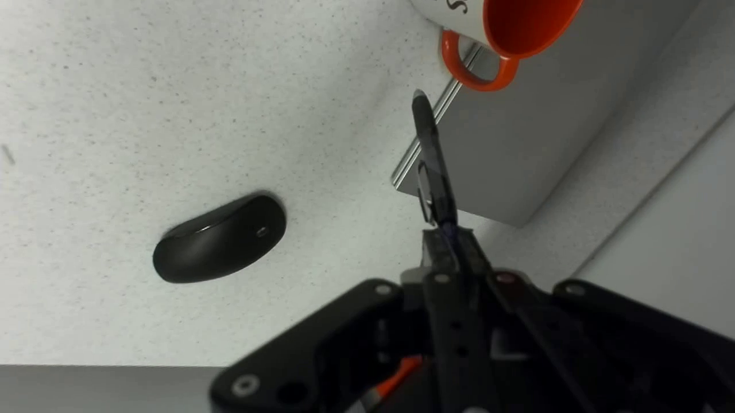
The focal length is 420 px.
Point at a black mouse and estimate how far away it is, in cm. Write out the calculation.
Pixel: (223, 240)
Edge pixels: (156, 270), (284, 214)
Apparent size = √((284 − 156)² + (270 − 214)²) = 140 px
Physical size ≈ 11.4 cm
Depth = focal length × physical size ÷ apparent size = 420 × 11.4 ÷ 140 = 34.2 cm
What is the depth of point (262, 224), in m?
0.367
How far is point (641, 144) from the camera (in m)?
0.484
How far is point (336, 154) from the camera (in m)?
0.381
